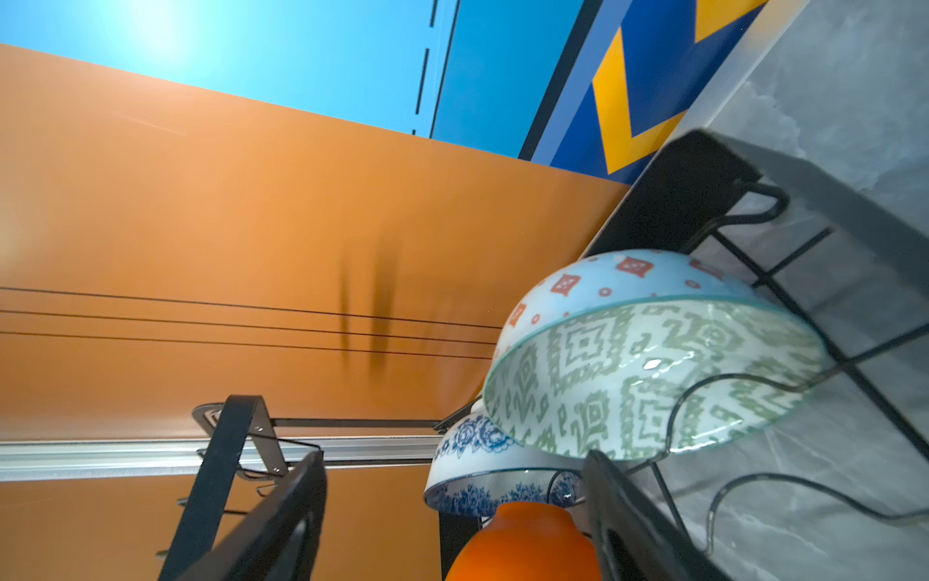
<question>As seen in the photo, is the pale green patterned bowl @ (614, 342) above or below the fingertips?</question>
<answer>The pale green patterned bowl @ (614, 342) appears above the fingertips in the photo.</answer>
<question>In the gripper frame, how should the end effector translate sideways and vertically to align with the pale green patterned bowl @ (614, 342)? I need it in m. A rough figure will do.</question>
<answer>Shift 0.09 meters right and 0.02 meters down.</answer>
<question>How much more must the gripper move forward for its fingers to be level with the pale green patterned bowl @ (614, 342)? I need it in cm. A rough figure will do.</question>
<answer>About 8 centimeters along the axis.</answer>
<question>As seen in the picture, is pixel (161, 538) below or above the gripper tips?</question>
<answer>In the picture, pixel (161, 538) is below the gripper tips.</answer>
